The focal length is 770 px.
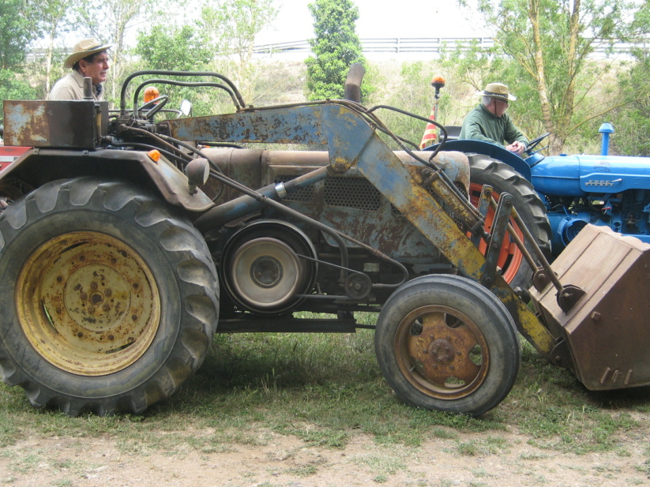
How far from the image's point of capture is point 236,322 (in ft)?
15.8

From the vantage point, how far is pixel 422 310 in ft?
14.2

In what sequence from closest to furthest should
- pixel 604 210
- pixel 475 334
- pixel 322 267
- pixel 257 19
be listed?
1. pixel 475 334
2. pixel 322 267
3. pixel 604 210
4. pixel 257 19

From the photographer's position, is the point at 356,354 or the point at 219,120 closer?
the point at 219,120

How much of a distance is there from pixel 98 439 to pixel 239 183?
1.79 meters

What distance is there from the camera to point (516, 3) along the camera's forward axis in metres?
13.8

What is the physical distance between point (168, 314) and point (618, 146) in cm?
1537

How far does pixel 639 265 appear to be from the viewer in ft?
14.3

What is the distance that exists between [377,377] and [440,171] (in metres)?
1.45

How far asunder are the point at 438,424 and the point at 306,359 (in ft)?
4.65

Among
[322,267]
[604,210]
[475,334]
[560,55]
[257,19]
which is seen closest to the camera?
[475,334]

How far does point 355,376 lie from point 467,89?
63.2 feet

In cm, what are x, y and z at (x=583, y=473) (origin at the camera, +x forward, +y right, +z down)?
(368, 124, 111)

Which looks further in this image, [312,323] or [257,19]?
[257,19]

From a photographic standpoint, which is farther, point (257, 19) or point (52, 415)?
point (257, 19)

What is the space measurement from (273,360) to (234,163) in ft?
4.68

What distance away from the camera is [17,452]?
3794 millimetres

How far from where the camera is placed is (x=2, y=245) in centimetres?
431

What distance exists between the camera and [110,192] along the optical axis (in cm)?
428

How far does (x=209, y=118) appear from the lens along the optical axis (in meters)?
4.71

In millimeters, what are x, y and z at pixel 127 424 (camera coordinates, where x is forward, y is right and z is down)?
(4204, -1091, 999)

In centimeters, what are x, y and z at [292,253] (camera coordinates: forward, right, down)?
(468, -20, 6)

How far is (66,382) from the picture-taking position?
169 inches
